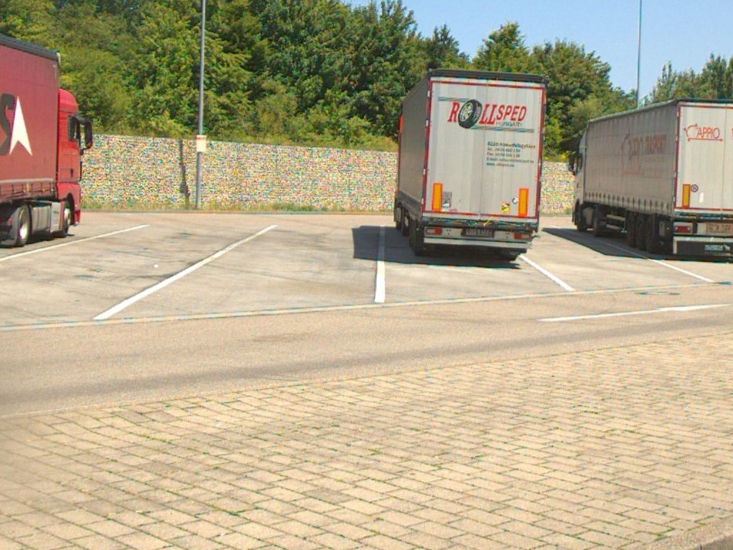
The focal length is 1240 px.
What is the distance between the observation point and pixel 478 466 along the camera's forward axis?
265 inches

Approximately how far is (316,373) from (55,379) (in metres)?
2.17

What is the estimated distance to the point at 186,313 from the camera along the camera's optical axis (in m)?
16.5

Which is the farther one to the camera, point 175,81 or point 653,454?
point 175,81

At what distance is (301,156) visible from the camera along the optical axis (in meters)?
52.7

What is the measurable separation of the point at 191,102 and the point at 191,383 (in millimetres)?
42845

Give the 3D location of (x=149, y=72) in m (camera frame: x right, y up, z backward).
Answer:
(-8.96, 8.00, -51.44)

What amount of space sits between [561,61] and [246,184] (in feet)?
93.4

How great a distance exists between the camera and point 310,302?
731 inches

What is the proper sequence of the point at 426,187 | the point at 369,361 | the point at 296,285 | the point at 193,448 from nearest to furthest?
the point at 193,448
the point at 369,361
the point at 296,285
the point at 426,187

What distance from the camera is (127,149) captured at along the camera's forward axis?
1838 inches

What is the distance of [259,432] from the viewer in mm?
7493

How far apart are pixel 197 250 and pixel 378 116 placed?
3232cm

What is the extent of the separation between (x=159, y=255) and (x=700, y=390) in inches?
709

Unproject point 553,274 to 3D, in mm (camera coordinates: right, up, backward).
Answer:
(3829, 1, -25302)

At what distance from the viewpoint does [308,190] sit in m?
52.8

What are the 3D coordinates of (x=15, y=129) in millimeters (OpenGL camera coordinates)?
(-7022, 2789, -24972)

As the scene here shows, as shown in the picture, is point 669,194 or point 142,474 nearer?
point 142,474

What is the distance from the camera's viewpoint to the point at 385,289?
20.9 m

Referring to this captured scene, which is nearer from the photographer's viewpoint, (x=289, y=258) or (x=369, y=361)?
(x=369, y=361)

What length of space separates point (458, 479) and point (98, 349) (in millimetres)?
6858

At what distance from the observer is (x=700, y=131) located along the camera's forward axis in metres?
31.7

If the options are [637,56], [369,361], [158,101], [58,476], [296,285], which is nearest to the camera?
[58,476]
